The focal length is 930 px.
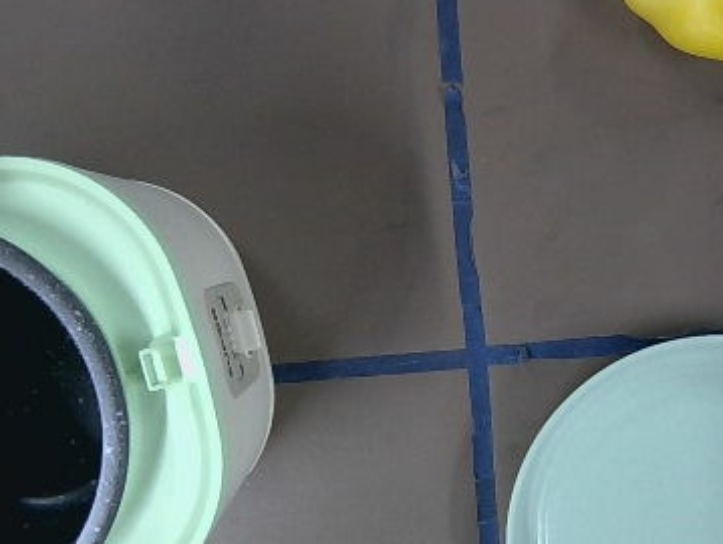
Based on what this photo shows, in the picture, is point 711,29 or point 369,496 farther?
point 369,496

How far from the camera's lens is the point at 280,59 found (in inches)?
18.30

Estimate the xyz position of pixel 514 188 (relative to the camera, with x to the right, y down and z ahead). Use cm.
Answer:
(7.5, -4.1, 45.7)

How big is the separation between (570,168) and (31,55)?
27.2 cm

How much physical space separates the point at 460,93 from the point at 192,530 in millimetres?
252

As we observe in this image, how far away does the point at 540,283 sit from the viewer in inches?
18.05

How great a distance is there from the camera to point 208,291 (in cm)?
34.6

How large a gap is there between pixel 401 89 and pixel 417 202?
0.055 meters

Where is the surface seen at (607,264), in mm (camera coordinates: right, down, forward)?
(122, -4, 455)

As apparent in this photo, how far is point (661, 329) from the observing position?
454mm

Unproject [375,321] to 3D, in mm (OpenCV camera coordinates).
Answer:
(7, 25, 467)

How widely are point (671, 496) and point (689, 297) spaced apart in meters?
0.100

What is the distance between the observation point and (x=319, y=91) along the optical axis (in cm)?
46.4

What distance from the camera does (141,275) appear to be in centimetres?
30.3

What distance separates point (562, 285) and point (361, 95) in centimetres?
13.6

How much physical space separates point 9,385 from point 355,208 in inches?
7.08

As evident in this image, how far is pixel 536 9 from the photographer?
0.451 metres

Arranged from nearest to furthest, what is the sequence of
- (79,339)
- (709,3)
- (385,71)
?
(79,339)
(709,3)
(385,71)

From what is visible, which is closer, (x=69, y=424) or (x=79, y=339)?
(x=79, y=339)

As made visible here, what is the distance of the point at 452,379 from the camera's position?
46.5cm

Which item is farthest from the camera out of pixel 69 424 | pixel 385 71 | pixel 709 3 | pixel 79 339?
pixel 385 71

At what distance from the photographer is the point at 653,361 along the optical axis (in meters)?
0.436

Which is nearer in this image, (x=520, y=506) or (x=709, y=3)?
(x=709, y=3)
